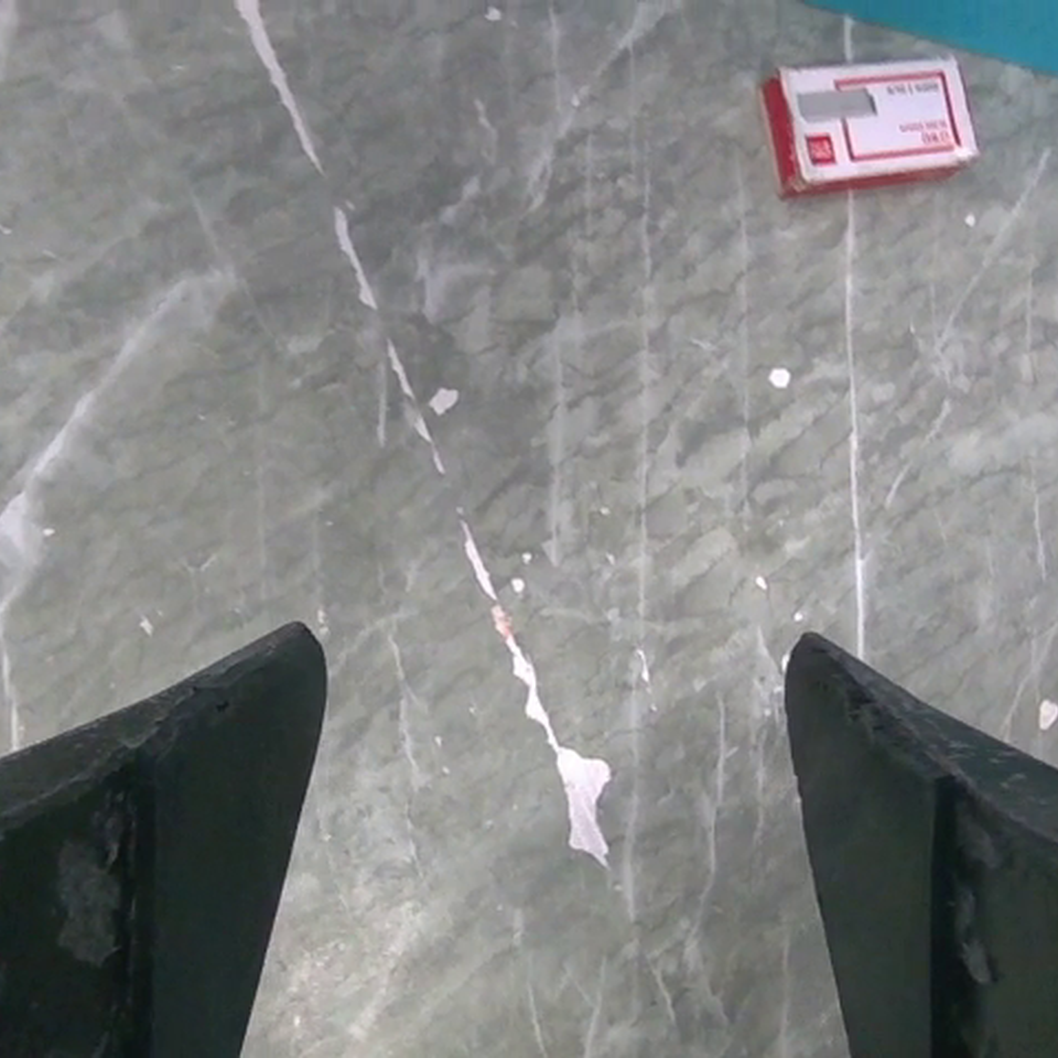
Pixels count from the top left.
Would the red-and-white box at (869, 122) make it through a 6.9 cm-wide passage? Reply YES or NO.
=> YES
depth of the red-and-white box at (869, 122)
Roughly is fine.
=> Somewhere near 12 in.
